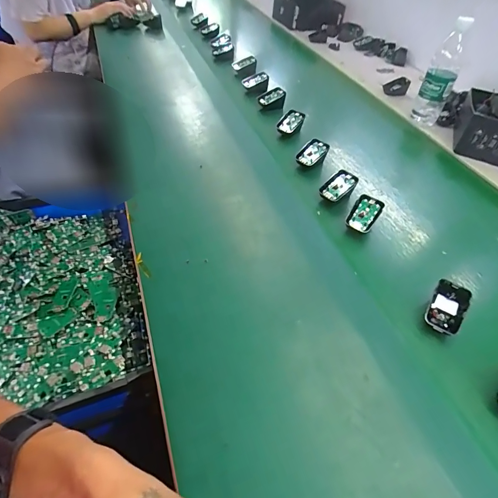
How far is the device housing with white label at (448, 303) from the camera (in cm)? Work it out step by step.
Edges: (458, 285), (438, 332)
Physical size ~ 6.8 cm
Size in the image = sqrt((458 - 438)**2 + (332 - 285)**2) = 51 px
Focal length ~ 340 px
Depth = focal length * physical size / size in the image = 340 * 6.8 / 51 = 45.3 cm
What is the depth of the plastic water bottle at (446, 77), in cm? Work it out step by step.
Edges: (467, 16), (420, 123)
Physical size ~ 27.1 cm
Size in the image = sqrt((467 - 420)**2 + (123 - 16)**2) = 117 px
Depth = focal length * physical size / size in the image = 340 * 27.1 / 117 = 78.8 cm
